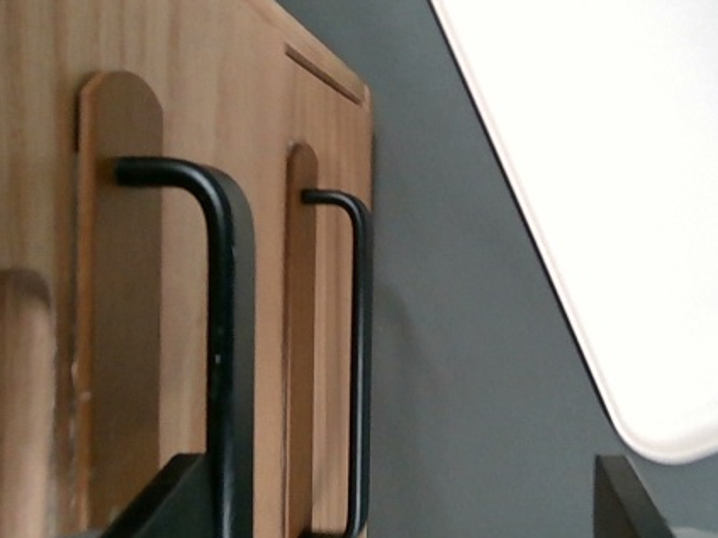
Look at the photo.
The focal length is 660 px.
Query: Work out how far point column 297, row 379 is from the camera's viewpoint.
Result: 30.5 cm
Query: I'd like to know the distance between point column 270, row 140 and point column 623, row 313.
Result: 24.2 cm
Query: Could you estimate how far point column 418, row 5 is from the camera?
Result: 41.3 cm
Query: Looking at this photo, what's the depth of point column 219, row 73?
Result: 22.3 cm
